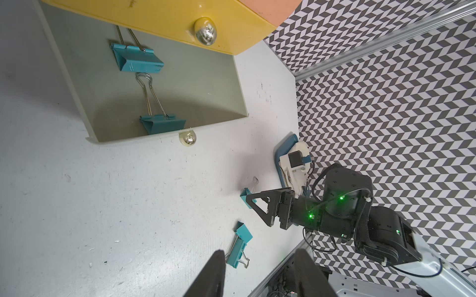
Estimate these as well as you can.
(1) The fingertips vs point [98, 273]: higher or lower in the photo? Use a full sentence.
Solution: The fingertips are higher in the photo.
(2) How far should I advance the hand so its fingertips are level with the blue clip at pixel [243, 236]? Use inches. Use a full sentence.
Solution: The forward distance from the fingertips along the tool axis to the blue clip at pixel [243, 236] is 8.4 in.
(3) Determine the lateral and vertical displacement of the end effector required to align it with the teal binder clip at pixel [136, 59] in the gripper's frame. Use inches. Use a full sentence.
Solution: To line the gripper up with the teal binder clip at pixel [136, 59] in its own frame, it should move 5.9 in to the left and 3.9 in up.
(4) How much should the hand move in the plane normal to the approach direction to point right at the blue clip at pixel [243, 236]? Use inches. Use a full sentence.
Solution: Aligning the claw with the blue clip at pixel [243, 236] in gripper coordinates takes 0.8 in to the left and 9.6 in down.
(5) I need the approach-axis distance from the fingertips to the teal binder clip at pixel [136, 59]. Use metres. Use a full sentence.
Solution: In the pointing direction, the distance still to close between the jaws and the teal binder clip at pixel [136, 59] is 0.186 m.
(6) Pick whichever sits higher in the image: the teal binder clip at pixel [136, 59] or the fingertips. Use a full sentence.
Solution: In the image, the teal binder clip at pixel [136, 59] appears higher than the fingertips.
